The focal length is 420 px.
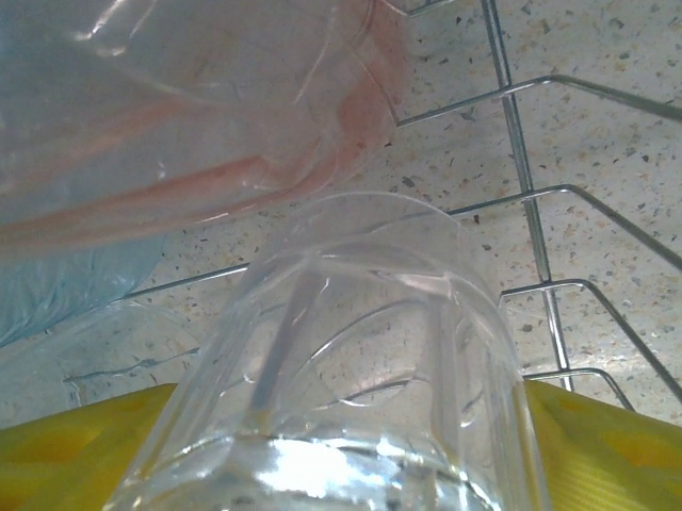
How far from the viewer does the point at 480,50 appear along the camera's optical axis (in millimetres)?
144

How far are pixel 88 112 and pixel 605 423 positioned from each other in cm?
19.0

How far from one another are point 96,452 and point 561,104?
6.41 inches

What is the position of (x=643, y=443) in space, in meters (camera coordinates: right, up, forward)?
(0.051, -0.032, 0.069)

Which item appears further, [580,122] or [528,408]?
[580,122]

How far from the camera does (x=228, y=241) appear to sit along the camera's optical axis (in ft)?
0.576

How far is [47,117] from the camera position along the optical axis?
163 mm

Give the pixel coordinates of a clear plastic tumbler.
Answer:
[362,341]

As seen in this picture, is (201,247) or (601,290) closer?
(601,290)

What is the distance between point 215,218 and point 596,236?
5.84 inches

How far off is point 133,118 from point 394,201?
0.105 m

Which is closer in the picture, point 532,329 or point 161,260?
point 532,329

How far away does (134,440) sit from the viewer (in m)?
0.072

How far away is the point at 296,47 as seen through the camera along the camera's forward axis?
0.153 meters

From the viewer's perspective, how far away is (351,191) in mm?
162

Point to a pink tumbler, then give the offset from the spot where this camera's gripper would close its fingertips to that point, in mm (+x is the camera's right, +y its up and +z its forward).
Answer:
[214, 149], offset (-49, 74, 64)

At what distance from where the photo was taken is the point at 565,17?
0.138 meters

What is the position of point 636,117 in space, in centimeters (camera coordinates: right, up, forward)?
(10.1, 4.7, 14.1)

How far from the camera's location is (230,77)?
0.152 metres
